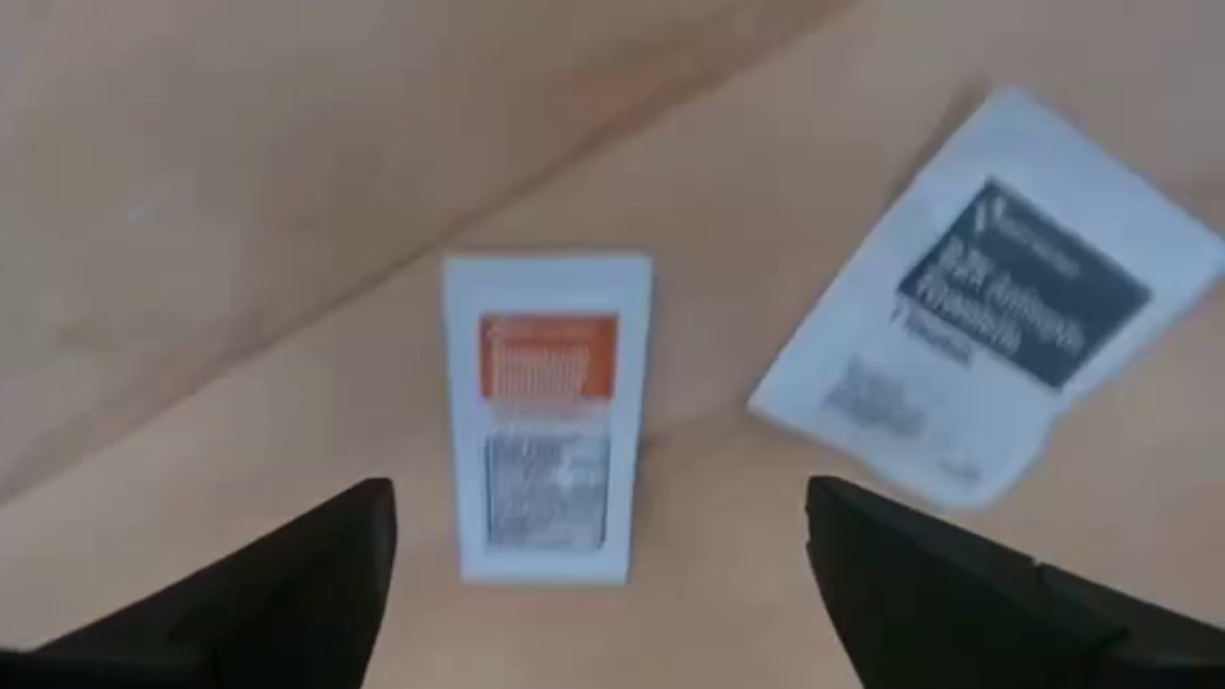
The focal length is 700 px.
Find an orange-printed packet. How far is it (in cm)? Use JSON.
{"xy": [545, 314], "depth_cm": 10.9}
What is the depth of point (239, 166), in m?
0.099
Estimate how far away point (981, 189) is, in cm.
9.9
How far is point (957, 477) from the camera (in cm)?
12.4
